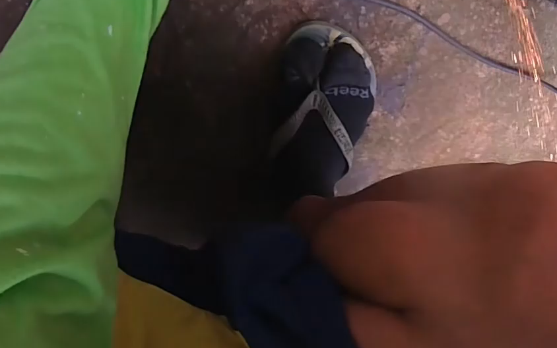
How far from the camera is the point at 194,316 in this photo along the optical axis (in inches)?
12.38

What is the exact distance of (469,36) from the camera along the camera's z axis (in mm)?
380

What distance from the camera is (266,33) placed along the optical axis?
1.221 ft

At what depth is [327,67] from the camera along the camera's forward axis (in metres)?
0.370

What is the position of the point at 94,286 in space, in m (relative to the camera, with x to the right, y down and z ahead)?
(-0.102, 0.055, 0.196)

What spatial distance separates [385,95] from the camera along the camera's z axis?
429 mm

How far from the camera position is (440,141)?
477mm

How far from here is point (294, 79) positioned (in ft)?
1.208

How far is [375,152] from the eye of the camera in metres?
0.486

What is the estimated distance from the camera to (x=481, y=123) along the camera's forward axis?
18.14 inches
